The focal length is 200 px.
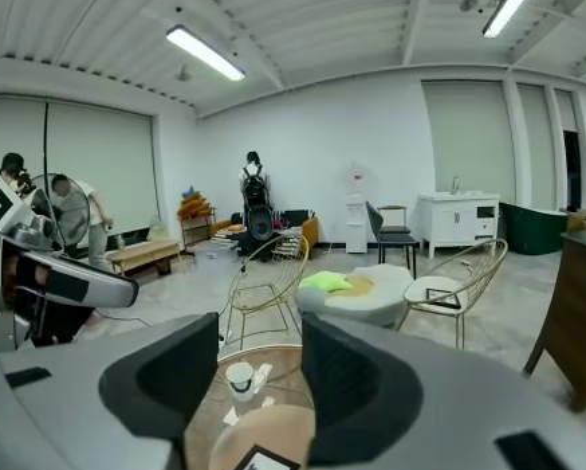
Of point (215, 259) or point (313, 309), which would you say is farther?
point (215, 259)

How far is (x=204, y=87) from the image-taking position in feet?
8.39

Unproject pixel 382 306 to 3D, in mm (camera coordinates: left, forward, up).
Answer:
(-507, 1095, -403)

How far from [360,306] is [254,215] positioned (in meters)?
1.81

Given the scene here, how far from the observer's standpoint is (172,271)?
245.7 cm

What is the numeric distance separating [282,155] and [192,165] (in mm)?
1713

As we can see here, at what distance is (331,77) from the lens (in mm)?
2416

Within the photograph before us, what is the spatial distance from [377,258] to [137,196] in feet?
11.85

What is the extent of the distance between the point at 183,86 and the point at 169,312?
3167 millimetres

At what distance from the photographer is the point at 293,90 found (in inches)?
109.77

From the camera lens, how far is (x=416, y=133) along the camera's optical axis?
2490 millimetres

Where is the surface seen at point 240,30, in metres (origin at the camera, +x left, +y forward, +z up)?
(0.463, 1.447, 2.120)

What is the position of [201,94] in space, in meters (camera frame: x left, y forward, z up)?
(1.506, 2.747, 2.408)

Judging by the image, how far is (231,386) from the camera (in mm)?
433

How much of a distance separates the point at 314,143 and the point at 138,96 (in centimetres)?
279.9

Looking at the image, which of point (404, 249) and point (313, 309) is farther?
point (404, 249)

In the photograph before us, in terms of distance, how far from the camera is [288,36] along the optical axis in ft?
5.67

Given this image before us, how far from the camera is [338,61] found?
232.1 cm

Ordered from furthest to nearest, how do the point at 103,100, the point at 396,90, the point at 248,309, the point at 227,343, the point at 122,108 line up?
the point at 396,90 > the point at 122,108 > the point at 103,100 > the point at 227,343 > the point at 248,309

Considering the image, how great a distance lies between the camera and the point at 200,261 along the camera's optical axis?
106.45 inches

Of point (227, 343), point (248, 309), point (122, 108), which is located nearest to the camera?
point (248, 309)

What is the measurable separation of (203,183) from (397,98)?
11.910ft

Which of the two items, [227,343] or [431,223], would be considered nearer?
[227,343]
